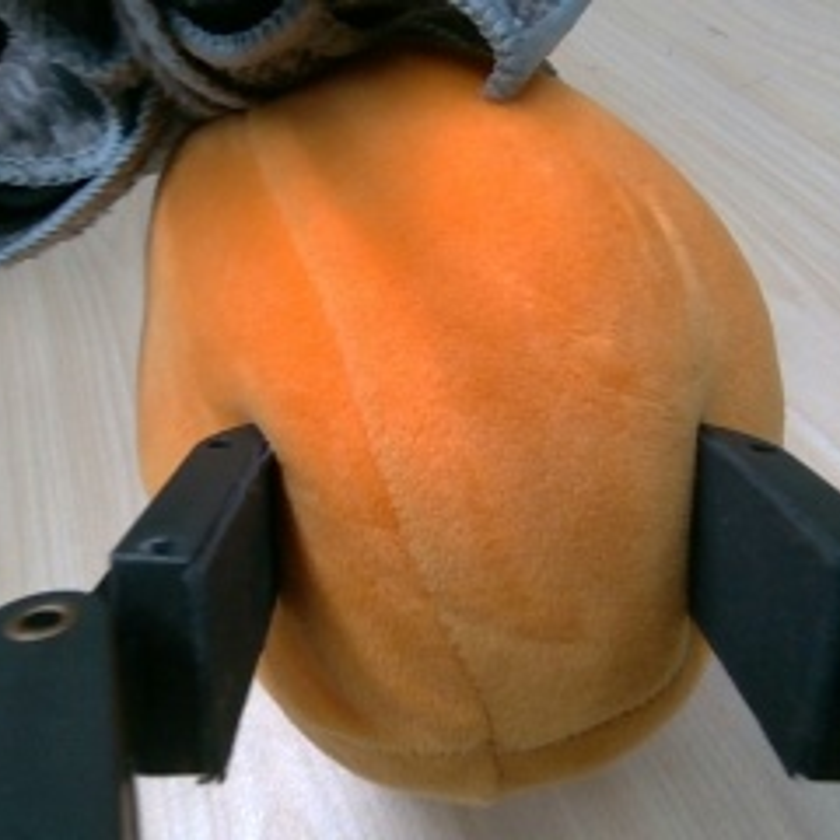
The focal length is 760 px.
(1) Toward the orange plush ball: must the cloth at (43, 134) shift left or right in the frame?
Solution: right
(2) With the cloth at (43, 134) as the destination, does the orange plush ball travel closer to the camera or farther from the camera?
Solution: farther
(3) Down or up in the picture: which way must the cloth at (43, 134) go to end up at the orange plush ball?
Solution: down
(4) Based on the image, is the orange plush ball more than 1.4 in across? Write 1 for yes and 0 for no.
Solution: 1
